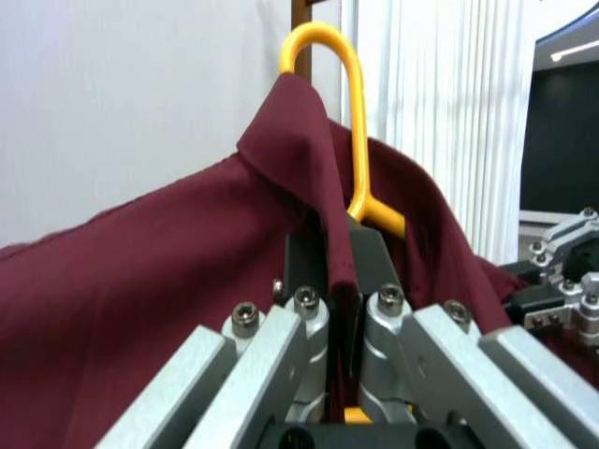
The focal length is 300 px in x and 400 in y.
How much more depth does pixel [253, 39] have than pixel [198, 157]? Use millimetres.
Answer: about 102 mm
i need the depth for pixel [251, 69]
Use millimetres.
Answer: about 778 mm
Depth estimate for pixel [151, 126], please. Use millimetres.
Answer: about 597 mm
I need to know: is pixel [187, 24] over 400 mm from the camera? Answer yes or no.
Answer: yes
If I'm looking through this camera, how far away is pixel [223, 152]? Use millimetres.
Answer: about 729 mm
